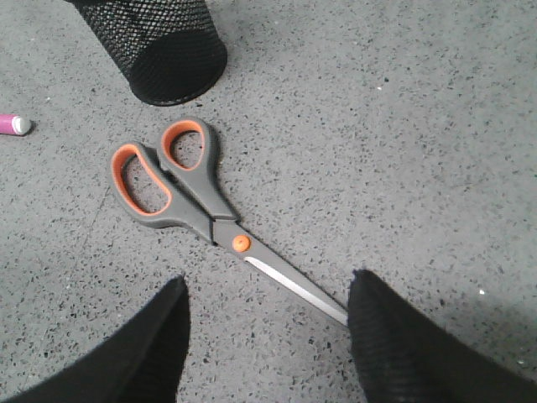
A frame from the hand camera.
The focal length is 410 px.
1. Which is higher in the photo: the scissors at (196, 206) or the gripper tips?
the scissors at (196, 206)
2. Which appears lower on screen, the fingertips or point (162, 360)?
point (162, 360)
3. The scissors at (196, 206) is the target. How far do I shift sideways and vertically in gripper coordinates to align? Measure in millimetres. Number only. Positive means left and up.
(+45, -27)
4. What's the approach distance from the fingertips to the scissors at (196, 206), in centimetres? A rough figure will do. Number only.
14
